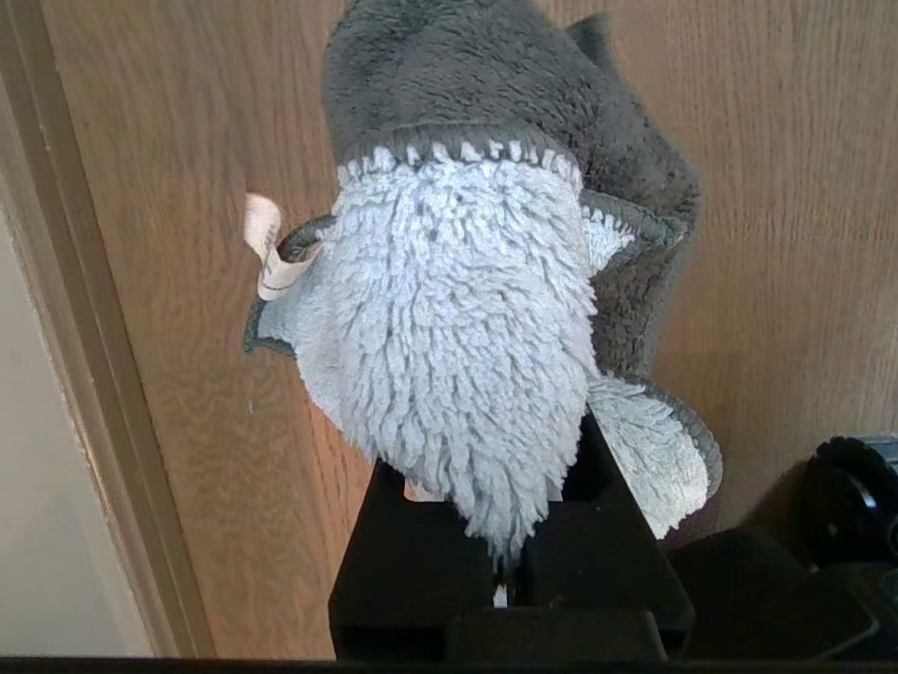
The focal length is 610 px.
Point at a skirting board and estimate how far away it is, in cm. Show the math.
Position in the image: (78, 374)
Opposite edges: (44, 337), (122, 311)
Size in the image = √((122 - 44)² + (337 - 311)²) = 82 px
Real size ≈ 5.8 cm
Distance from the camera = focal length · real size / size in the image = 610 · 5.8 / 82 = 43.1 cm
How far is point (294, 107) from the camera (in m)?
0.40
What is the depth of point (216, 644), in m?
0.64
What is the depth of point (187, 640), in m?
0.59
